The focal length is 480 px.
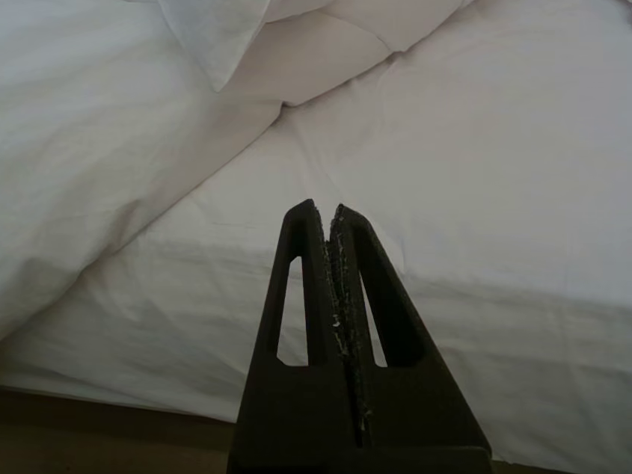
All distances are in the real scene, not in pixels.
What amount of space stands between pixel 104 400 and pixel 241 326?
0.22 meters

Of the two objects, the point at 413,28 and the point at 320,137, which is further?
the point at 413,28

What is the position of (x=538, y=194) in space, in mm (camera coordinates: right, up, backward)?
(176, 34, -391)

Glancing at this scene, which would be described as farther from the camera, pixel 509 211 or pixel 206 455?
pixel 206 455

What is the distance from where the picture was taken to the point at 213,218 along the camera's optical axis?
0.37 meters

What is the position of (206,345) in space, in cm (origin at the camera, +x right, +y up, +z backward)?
(-9.3, -9.2, -40.4)

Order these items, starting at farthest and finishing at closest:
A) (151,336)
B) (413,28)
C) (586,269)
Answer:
(413,28)
(151,336)
(586,269)

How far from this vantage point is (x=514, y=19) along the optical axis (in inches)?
24.20

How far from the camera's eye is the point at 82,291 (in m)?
0.39

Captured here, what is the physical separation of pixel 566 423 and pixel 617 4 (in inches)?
21.89

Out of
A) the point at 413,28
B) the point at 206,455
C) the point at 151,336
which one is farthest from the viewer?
the point at 206,455

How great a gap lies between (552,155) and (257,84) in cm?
25.8

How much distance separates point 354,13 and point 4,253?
364mm

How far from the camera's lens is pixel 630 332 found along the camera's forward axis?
0.35m

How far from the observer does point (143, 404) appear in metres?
0.49

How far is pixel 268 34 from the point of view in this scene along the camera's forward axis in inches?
15.57

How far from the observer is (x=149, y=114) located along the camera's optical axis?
35.4 centimetres

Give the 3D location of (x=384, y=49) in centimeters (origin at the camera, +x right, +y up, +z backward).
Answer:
(7.0, 19.4, -50.2)

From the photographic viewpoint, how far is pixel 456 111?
0.47 m

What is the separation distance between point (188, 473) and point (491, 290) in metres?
0.62

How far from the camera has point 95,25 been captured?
369 mm

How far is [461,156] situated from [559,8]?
377 millimetres
